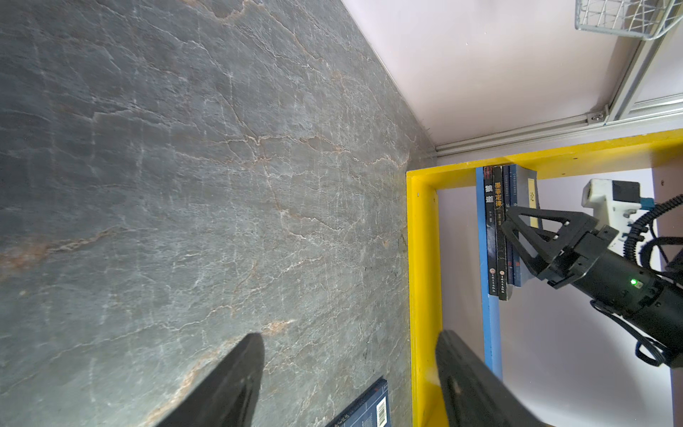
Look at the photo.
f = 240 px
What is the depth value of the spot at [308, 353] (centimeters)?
25.9 centimeters
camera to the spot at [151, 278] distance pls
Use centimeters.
15.3 centimeters
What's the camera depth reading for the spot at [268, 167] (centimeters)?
23.0 centimeters
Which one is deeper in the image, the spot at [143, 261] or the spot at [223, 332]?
the spot at [223, 332]
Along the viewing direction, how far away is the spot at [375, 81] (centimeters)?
41.8 centimeters
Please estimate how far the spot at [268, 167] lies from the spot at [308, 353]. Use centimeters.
18.9 centimeters
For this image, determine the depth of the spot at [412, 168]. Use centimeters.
54.9 centimeters
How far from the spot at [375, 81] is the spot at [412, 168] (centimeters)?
20.5 centimeters
